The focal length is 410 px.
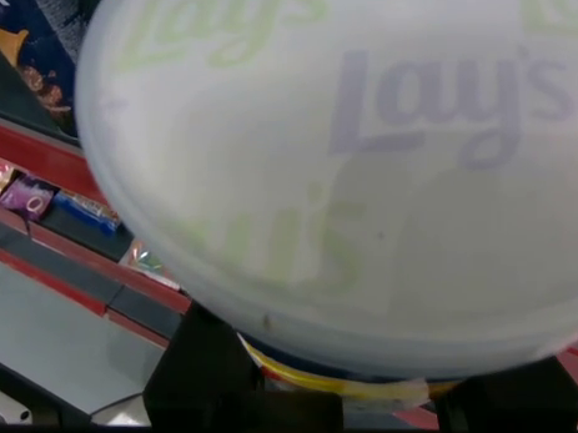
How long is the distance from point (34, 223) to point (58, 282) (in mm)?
455

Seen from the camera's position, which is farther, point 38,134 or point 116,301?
point 116,301

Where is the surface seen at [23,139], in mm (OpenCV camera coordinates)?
(-230, -67, 363)

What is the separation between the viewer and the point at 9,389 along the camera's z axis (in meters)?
0.43

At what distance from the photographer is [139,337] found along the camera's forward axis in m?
1.20

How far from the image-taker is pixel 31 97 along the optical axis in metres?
0.38

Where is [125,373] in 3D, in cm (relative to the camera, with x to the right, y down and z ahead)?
(-46.4, 44.7, 118.1)

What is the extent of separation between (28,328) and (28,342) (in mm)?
41

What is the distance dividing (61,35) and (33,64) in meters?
0.03

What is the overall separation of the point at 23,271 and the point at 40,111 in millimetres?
1100

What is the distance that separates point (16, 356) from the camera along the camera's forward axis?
4.065ft

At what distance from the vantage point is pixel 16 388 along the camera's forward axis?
0.43 m

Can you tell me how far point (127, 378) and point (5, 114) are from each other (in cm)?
99.5

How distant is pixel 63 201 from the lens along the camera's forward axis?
0.82 m

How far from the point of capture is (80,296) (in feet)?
3.86

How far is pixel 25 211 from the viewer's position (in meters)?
0.82

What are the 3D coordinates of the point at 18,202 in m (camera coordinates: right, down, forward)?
(-0.537, -0.027, 0.833)

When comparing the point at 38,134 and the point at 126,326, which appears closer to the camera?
the point at 38,134

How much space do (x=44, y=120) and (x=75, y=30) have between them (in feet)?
0.41

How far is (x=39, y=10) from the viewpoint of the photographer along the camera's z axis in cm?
25.1
